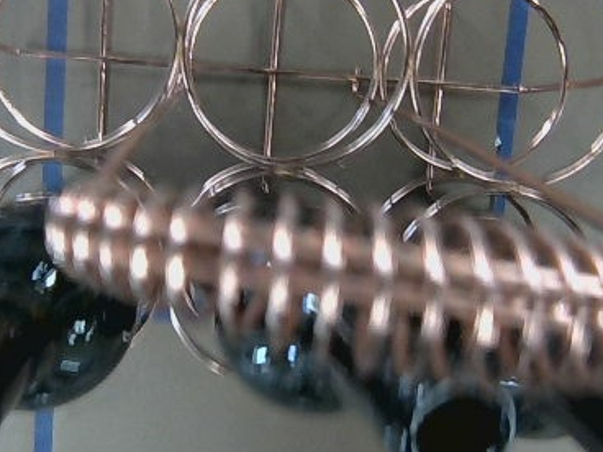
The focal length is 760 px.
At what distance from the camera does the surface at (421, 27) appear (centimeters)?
37.6 centimeters
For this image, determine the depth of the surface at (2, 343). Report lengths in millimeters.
180 millimeters
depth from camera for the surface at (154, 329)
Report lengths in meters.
0.412 meters
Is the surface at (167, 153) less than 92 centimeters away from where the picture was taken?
yes
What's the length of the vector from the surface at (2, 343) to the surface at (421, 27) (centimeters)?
26.7 centimeters
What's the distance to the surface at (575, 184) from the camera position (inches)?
16.6 inches
